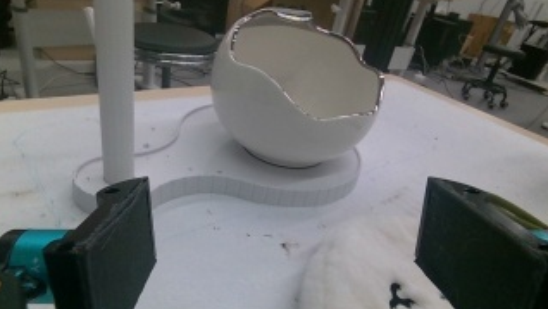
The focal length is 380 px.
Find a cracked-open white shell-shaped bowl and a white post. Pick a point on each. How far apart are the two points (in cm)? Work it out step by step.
Cracked-open white shell-shaped bowl: at (295, 85), depth ≈ 34.3 cm
White post: at (112, 73), depth ≈ 21.2 cm
Difference across the image ≈ 12.3 cm
Depth difference = 34.3 − 21.2 = 13.1 cm
Straight-line distance = √(difference across the image² + depth difference²) = √(12.3² + 13.1²) = 18.0 cm
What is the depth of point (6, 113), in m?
0.328
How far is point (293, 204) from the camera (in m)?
0.285
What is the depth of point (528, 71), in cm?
360.1
